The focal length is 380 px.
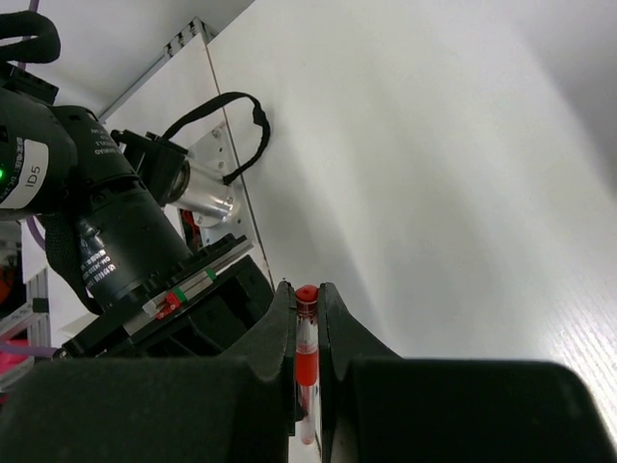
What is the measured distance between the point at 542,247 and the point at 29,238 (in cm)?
95.6

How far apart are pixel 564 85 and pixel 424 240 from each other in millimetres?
189

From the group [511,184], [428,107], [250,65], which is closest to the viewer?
[511,184]

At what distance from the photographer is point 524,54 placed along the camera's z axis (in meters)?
0.365

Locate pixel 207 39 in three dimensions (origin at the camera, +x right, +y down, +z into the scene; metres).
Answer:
(-0.182, -0.334, 0.637)

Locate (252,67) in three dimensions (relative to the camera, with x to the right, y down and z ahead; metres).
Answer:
(-0.093, -0.249, 0.556)

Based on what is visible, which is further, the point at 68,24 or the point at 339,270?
the point at 68,24

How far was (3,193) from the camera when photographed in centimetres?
14.4

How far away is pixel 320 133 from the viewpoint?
1.550ft

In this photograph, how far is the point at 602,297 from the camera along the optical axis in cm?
30.2

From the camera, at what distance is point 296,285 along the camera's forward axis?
1.481 feet

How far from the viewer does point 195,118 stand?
0.522m

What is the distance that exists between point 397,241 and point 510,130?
15.1 centimetres

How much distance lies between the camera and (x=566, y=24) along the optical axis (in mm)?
351

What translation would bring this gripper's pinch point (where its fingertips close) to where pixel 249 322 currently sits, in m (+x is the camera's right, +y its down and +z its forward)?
(-0.033, 0.025, 0.054)

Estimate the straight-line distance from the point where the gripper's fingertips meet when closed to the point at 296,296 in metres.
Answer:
0.010

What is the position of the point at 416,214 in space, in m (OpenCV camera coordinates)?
(0.105, -0.022, 0.392)

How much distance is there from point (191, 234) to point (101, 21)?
1.312ft

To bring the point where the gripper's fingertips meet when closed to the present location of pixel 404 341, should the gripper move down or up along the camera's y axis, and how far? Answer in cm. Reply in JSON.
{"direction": "down", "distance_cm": 8.3}

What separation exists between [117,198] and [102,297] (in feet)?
0.169

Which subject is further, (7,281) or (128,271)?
(7,281)

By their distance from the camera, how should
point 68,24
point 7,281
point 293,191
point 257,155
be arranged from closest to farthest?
point 293,191 → point 257,155 → point 68,24 → point 7,281

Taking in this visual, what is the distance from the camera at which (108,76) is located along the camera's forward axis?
0.707 metres

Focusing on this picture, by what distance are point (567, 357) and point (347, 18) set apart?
0.449 meters

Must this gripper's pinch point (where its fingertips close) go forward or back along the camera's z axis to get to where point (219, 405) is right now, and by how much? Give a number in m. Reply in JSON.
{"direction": "back", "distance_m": 0.110}

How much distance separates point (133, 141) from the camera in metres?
0.398
